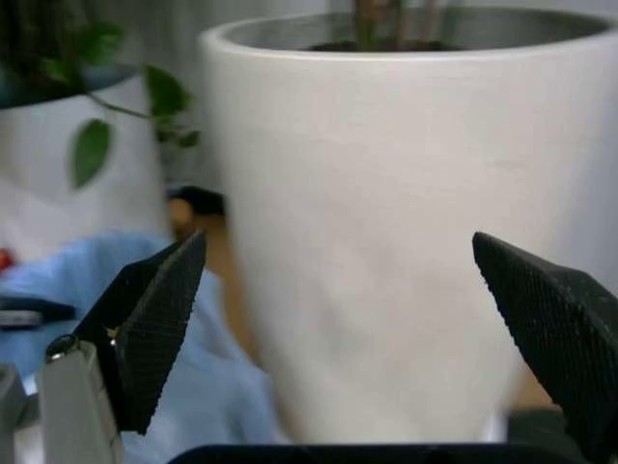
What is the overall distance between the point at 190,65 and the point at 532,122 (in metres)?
0.958

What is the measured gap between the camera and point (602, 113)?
227 millimetres

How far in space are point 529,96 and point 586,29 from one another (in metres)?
0.164

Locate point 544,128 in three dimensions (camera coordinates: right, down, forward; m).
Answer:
(0.165, -0.054, 0.210)

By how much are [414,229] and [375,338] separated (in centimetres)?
8.8

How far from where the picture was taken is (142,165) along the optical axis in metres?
0.773

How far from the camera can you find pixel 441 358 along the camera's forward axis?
287mm

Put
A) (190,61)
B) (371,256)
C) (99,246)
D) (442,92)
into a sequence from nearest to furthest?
(442,92), (371,256), (99,246), (190,61)

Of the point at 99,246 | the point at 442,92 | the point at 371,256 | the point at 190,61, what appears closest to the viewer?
the point at 442,92

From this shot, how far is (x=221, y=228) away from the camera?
1053 millimetres

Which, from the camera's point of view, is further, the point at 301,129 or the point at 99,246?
the point at 99,246

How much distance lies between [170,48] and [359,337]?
0.971 meters

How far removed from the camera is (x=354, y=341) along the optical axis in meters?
0.283

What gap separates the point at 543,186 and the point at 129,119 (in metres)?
0.768

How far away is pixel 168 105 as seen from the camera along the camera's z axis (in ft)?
1.808

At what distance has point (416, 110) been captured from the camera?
0.645 feet

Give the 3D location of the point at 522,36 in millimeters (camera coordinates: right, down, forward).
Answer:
(269, -182, 377)

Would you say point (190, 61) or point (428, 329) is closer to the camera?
point (428, 329)

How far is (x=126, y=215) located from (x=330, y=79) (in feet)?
2.304

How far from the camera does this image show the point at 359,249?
0.243 m

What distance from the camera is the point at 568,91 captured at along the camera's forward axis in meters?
0.206

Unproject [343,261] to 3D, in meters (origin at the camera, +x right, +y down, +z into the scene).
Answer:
(0.031, 0.017, 0.252)

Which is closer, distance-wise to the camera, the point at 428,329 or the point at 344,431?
the point at 428,329
